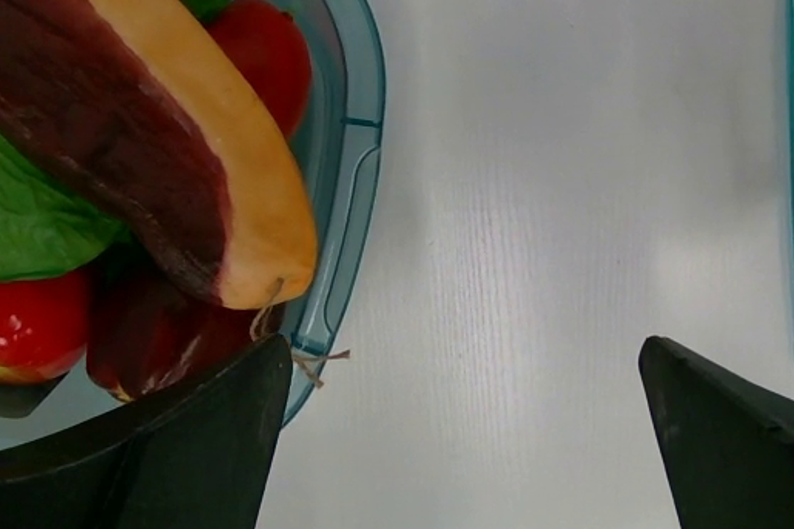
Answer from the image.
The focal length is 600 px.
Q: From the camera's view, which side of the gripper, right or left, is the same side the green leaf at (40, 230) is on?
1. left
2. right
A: 1
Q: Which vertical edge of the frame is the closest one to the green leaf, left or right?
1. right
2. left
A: 2
